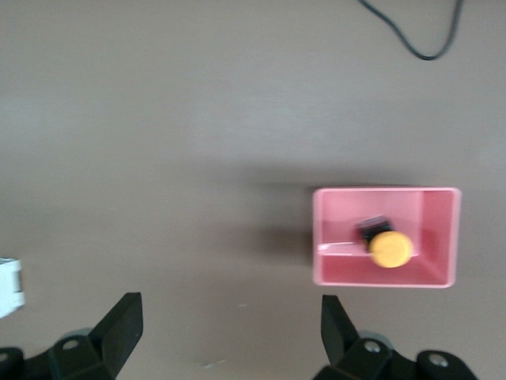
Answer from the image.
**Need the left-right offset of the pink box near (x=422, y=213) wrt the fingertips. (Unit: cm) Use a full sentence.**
Measured sideways from the fingers, the position of the pink box near (x=422, y=213) is 22.3 cm to the right.

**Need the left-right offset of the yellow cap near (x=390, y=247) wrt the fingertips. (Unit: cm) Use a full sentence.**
Measured sideways from the fingers, the position of the yellow cap near (x=390, y=247) is 15.2 cm to the right.

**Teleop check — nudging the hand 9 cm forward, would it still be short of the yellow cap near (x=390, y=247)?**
yes

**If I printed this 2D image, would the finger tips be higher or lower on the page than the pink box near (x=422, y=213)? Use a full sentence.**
In the 2D image, the finger tips appear lower than the pink box near (x=422, y=213).

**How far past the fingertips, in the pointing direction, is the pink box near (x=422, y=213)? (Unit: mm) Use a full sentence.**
The forward offset of the pink box near (x=422, y=213) from the gripper's fingertips along the gripper's pointing direction is 218 mm.

